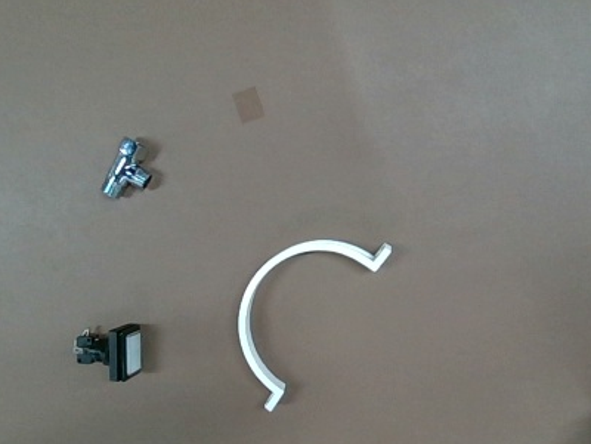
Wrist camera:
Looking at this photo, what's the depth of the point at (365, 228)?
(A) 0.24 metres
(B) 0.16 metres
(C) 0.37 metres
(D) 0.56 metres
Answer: D
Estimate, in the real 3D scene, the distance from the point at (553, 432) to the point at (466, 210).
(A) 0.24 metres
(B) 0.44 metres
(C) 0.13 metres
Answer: A
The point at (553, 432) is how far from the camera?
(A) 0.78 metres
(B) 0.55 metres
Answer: B
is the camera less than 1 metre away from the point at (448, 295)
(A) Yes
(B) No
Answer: A
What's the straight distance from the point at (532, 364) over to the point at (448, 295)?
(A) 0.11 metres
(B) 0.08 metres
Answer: A
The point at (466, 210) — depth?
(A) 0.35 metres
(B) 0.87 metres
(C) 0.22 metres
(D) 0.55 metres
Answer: D
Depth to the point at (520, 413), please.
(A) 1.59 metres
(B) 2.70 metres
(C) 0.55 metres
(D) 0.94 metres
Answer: C
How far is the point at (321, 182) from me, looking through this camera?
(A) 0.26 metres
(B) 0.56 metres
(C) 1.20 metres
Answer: B
